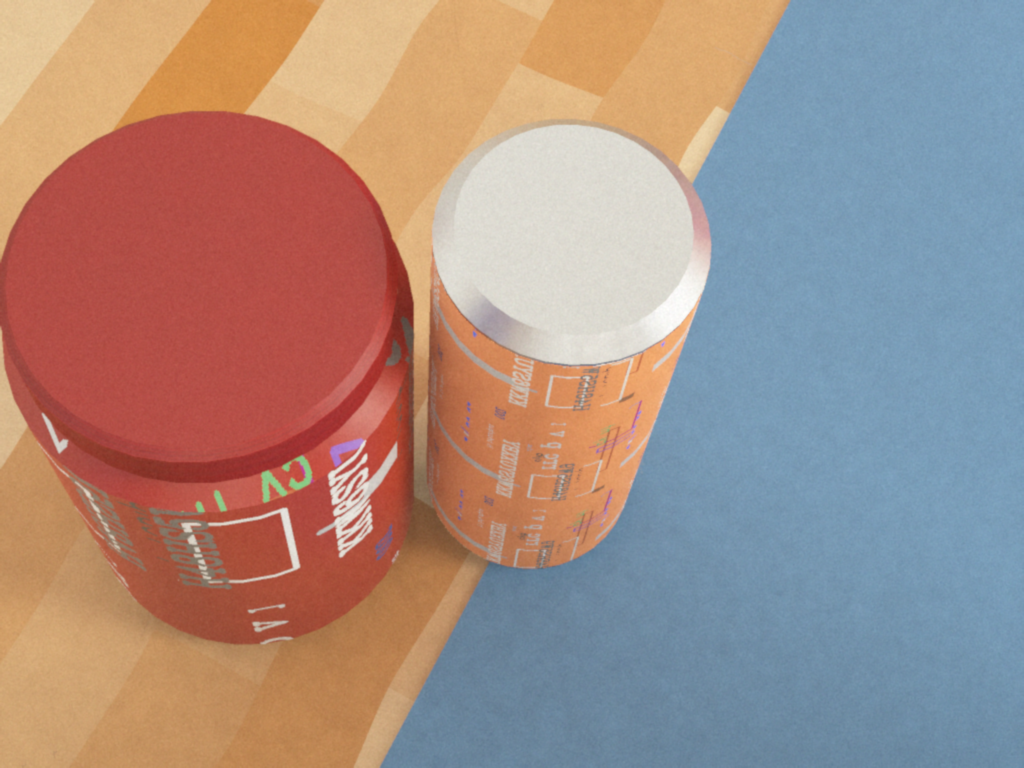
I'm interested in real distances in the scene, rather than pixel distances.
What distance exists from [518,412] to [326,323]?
4.3cm

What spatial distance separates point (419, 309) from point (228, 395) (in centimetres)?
15.3

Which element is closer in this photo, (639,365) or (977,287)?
(639,365)

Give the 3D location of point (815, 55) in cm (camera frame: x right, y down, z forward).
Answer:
(9.2, -9.9, 47.8)

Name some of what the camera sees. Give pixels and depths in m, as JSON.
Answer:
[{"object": "jar", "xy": [219, 369], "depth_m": 0.290}]

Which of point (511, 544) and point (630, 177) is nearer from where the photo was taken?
point (630, 177)

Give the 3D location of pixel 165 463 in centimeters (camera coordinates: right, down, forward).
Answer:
(-6.3, 1.4, 28.6)

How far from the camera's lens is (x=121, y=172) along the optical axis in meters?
0.306

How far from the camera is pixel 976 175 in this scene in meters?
0.464

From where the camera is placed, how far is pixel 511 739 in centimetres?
38.9

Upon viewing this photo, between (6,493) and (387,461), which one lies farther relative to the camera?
(6,493)

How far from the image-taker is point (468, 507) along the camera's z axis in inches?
14.82

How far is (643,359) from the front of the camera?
295 millimetres

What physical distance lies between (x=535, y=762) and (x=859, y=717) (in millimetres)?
83

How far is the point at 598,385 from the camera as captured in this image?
0.298 m

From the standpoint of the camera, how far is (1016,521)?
42.0 cm

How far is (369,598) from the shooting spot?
40.3cm

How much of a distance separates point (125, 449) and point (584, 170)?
3.93 inches
